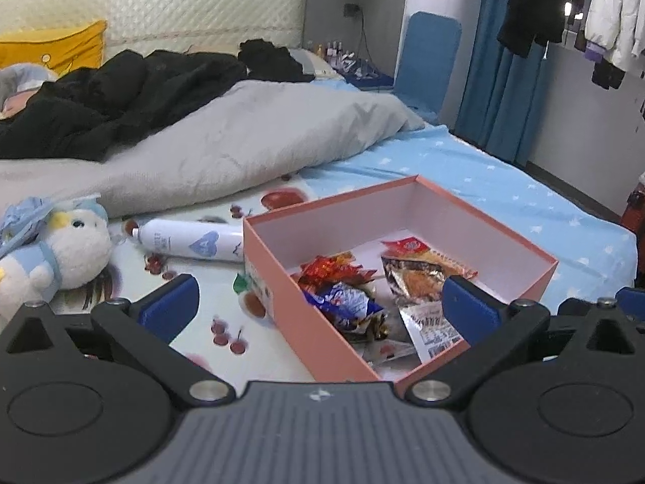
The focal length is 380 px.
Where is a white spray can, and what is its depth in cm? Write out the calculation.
Pixel: (211, 241)
Edges: (186, 257), (189, 220)
Size in the image = √((189 - 186)² + (257 - 220)²) = 37 px
Real size ≈ 5.8 cm
Depth = focal length · real size / size in the image = 380 · 5.8 / 37 = 59.6 cm
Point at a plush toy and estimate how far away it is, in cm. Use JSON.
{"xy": [71, 250], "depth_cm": 44.0}
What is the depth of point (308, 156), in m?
0.830
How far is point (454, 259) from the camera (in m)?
0.621
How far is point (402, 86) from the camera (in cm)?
210.1
